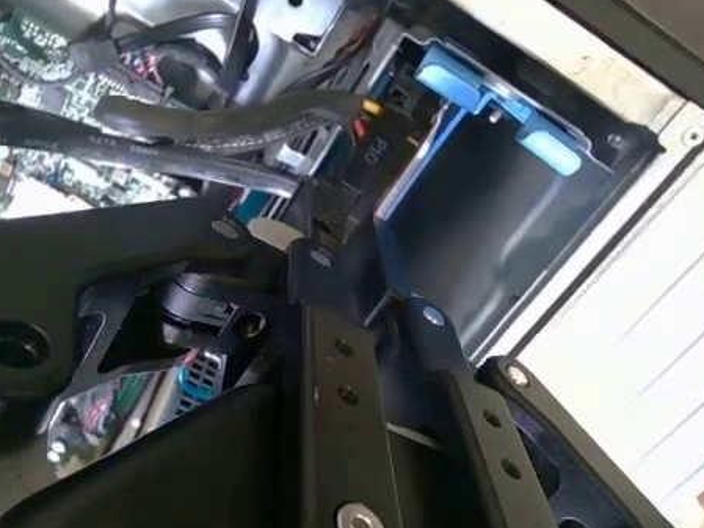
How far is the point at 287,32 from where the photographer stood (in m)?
0.202

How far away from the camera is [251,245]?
110 millimetres

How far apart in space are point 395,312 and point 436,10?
3.19 inches

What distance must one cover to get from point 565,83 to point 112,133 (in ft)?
0.363

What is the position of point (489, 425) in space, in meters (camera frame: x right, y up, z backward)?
(0.020, -0.023, -0.091)

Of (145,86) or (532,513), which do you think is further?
(145,86)

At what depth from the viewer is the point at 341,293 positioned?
0.109 meters

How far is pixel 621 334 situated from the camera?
0.368m

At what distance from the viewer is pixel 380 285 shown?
0.129m

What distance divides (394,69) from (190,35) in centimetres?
15.2

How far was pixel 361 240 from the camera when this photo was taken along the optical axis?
14.5cm

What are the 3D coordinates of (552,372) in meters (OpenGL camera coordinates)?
(0.120, -0.065, -0.380)

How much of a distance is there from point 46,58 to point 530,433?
271 mm

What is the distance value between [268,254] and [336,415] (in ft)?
0.143

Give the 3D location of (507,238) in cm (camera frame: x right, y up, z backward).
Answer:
(5.2, 0.8, -21.0)

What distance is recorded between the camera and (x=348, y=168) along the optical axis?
0.525 feet

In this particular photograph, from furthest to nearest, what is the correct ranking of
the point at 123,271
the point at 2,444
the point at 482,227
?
the point at 482,227 → the point at 123,271 → the point at 2,444

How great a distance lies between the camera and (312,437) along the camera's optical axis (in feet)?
0.238

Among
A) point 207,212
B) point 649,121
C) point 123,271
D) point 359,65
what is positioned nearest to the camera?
point 123,271

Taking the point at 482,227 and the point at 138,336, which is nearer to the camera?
the point at 138,336

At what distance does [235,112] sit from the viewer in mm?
156

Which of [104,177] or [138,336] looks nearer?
[138,336]

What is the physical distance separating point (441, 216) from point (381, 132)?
10.8 centimetres
